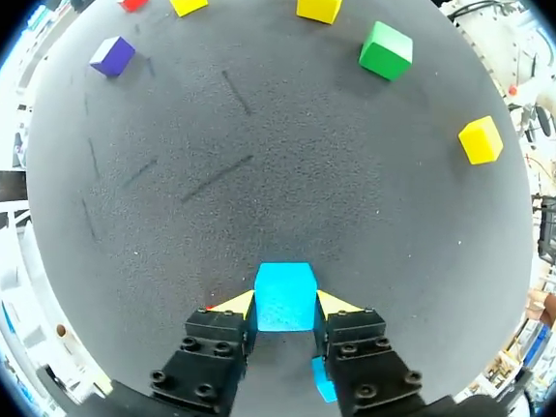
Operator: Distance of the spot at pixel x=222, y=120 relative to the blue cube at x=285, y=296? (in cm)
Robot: 10.9 cm
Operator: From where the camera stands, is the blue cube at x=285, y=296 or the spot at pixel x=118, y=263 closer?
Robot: the blue cube at x=285, y=296
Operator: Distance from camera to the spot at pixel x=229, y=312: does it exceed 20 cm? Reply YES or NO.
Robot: NO
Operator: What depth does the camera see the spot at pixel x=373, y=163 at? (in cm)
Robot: 11.7 cm
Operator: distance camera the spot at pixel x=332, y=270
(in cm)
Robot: 12.0 cm
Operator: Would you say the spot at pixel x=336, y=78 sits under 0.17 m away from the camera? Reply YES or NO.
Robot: YES
